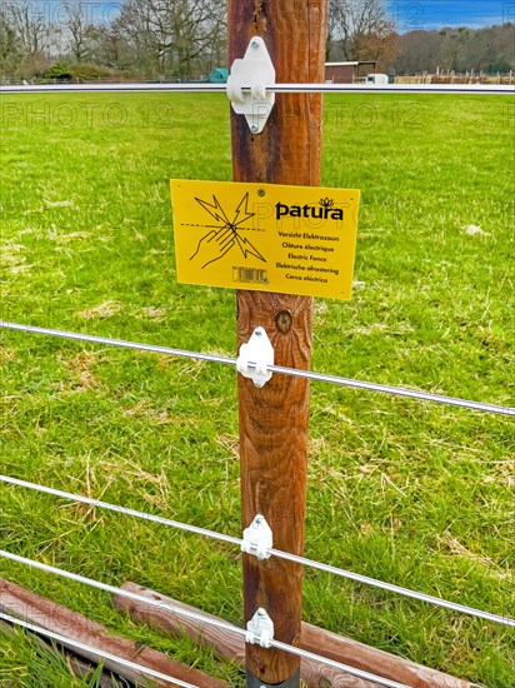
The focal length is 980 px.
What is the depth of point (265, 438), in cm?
117.7
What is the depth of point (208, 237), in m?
1.083
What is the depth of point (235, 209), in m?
1.059
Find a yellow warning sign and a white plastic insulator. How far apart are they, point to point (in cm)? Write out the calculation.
Yellow warning sign: at (266, 238), depth ≈ 106.0 cm
White plastic insulator: at (256, 83), depth ≈ 99.5 cm
Offset in the image plane ≈ 15.1 cm
Depth offset = 106.0 - 99.5 = 6.5 cm
Total distance = √(offset in the image plane² + depth offset²) = √(15.1² + 6.5²) = 16.4 cm
